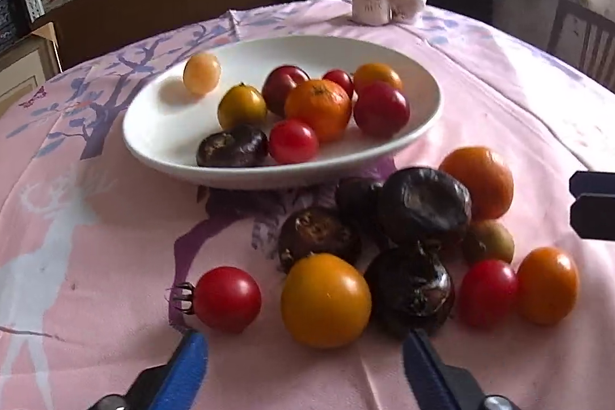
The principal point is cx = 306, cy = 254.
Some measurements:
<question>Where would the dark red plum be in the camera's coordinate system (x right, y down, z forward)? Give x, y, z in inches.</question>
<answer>(2.0, -3.6, 8.2)</answer>
